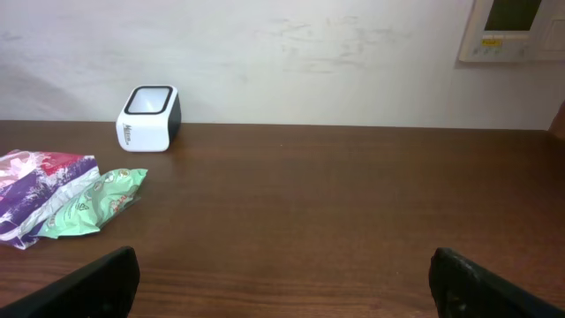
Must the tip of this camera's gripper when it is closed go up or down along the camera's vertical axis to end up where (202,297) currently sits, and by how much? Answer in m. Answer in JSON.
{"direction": "down", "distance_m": 0.098}

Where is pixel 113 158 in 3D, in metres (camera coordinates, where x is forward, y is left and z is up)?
(0.499, 0.292, -0.001)

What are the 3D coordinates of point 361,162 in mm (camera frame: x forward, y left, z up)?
(495, -141, -7)

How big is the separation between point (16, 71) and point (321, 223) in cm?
70.0

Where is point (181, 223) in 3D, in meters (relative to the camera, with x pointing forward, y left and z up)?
(0.360, 0.124, -0.082)

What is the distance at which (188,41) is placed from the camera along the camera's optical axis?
0.558 meters

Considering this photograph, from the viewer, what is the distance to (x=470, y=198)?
16.16 inches

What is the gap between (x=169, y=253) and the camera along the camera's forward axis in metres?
0.316

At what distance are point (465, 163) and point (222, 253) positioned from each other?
439 mm

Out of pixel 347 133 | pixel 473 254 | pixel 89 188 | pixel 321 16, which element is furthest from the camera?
pixel 347 133

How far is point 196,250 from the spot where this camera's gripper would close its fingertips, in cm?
25.5

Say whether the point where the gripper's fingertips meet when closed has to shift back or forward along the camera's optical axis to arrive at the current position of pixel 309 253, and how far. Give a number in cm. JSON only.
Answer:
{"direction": "forward", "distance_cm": 22.4}

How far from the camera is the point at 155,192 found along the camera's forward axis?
415 millimetres

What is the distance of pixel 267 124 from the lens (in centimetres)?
63.4

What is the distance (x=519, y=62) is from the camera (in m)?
0.563

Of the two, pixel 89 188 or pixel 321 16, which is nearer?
pixel 89 188

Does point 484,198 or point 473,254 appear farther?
point 484,198

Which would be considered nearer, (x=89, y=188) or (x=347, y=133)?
(x=89, y=188)

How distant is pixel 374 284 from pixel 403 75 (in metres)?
0.448

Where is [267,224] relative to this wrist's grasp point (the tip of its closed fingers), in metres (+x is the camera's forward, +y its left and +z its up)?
(0.263, 0.015, -0.049)

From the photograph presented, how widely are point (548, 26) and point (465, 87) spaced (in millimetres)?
161

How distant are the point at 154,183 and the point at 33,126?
1.312ft

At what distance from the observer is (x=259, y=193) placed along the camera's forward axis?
0.413m

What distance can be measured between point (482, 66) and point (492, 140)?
15.1 cm

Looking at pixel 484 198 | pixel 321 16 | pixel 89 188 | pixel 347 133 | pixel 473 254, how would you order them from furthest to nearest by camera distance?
1. pixel 347 133
2. pixel 321 16
3. pixel 484 198
4. pixel 89 188
5. pixel 473 254

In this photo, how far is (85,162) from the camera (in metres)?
0.374

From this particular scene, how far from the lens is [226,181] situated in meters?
0.439
